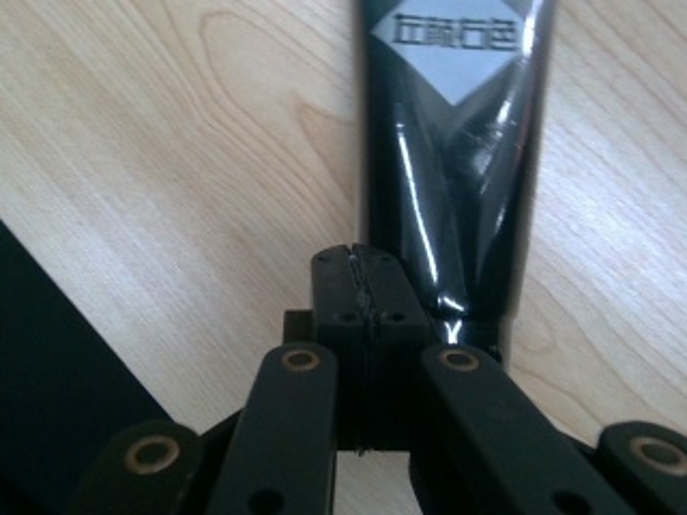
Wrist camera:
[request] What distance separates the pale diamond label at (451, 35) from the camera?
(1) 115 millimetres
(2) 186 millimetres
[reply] 1
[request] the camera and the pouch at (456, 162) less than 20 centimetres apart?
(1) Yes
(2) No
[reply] 1
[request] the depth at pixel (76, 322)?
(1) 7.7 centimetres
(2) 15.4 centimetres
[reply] 2
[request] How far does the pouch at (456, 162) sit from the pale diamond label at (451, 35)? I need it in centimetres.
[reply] 3.1 centimetres
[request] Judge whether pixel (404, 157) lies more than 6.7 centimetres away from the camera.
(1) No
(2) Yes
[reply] 2
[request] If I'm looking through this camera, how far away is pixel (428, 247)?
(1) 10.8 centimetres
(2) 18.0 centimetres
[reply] 1
